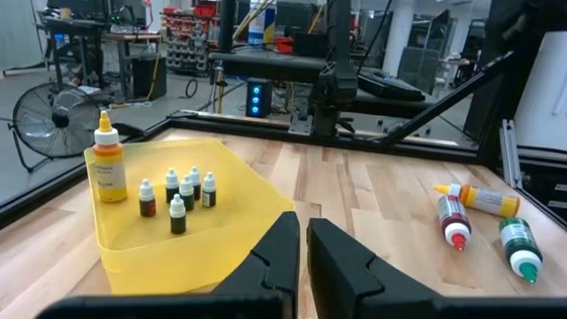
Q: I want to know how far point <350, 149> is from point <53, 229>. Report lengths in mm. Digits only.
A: 650
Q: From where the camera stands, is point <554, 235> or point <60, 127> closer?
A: point <554, 235>
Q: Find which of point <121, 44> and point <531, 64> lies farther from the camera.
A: point <121, 44>
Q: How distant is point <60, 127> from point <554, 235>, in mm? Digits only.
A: 2905
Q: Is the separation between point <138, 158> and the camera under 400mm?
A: no
